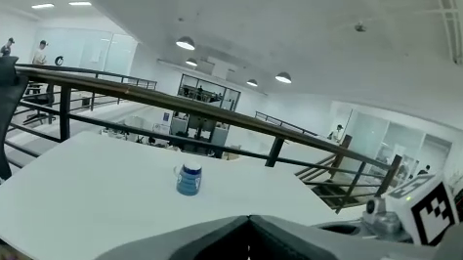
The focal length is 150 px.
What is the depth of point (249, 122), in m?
0.876
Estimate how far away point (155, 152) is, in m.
0.624
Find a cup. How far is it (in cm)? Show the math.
Location: (189, 179)
Edge pixels: (188, 161), (188, 194)
Size in the image = 194 - 161 = 33 px
True size ≈ 10.6 cm
Depth = focal length · true size / size in the image = 150 · 10.6 / 33 = 48.2 cm
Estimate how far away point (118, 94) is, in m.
0.591
